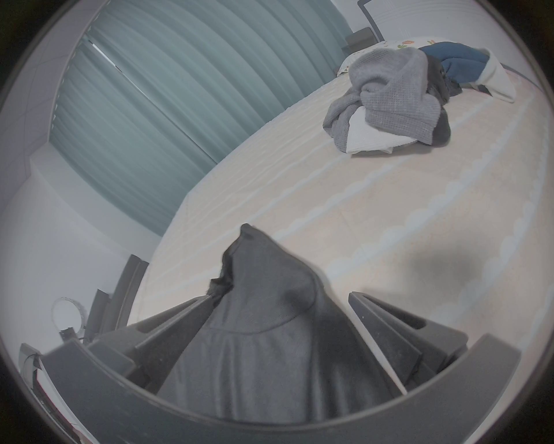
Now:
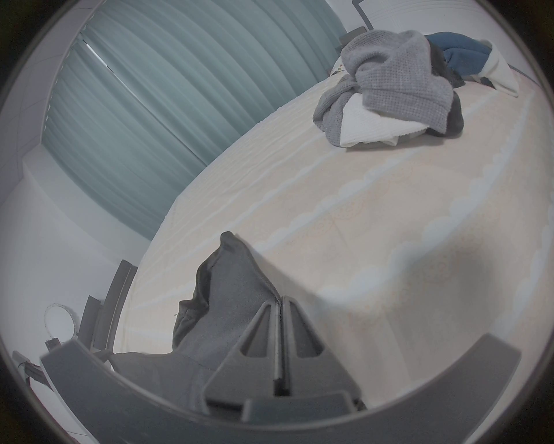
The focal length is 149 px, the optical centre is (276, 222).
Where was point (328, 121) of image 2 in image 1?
[337, 129]
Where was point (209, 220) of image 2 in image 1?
[229, 214]
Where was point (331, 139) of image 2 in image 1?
[338, 146]
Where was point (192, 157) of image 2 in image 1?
[201, 155]
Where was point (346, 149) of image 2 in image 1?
[351, 155]
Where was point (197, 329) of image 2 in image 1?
[227, 303]
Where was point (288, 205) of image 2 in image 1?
[303, 200]
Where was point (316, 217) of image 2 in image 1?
[327, 210]
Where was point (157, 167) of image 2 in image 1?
[167, 164]
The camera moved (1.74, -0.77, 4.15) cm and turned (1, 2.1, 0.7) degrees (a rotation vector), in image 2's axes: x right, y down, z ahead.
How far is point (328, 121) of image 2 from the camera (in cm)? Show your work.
Match in image 1: (337, 129)
Lens distortion: too large to triangulate
Estimated depth ≈ 19.7 cm
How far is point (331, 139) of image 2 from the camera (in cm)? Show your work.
Match in image 1: (338, 146)
Lens distortion: too large to triangulate
Estimated depth ≈ 19.4 cm
